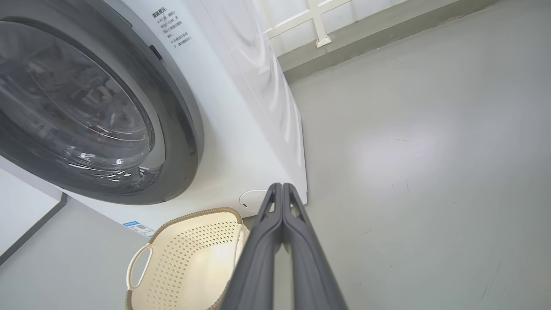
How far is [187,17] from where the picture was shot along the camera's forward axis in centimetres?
25.9

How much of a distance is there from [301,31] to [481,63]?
75.1 cm

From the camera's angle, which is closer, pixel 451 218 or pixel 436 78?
pixel 451 218

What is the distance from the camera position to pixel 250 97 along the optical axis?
14.29 inches

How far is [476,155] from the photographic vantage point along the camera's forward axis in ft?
1.43

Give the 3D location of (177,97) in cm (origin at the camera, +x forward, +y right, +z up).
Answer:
(28.9, -13.6, 8.0)

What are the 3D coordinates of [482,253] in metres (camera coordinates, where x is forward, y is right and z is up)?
(0.322, 0.335, -0.159)

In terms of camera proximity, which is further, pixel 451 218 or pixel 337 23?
pixel 337 23

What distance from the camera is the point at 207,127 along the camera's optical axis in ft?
1.22

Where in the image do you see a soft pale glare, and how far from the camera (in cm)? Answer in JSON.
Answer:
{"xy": [400, 147], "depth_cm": 54.3}

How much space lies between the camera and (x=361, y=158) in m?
0.57

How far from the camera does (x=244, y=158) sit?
0.42 meters

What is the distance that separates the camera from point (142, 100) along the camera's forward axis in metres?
0.29

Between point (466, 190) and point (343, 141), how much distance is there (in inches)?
12.68

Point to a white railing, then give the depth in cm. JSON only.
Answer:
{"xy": [317, 22], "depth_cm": 96.2}

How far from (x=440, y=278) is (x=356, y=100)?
602 mm

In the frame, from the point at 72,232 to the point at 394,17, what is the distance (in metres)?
1.92

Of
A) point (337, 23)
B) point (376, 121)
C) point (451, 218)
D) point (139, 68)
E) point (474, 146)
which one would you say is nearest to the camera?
point (139, 68)

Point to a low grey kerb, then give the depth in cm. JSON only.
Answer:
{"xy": [370, 36], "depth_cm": 92.2}

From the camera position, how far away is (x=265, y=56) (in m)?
0.53
